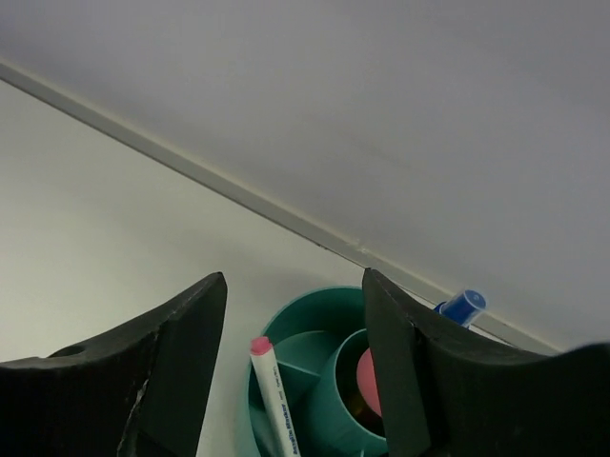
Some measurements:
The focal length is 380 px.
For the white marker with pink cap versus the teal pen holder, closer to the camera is the white marker with pink cap.
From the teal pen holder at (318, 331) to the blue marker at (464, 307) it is 12.5 cm.
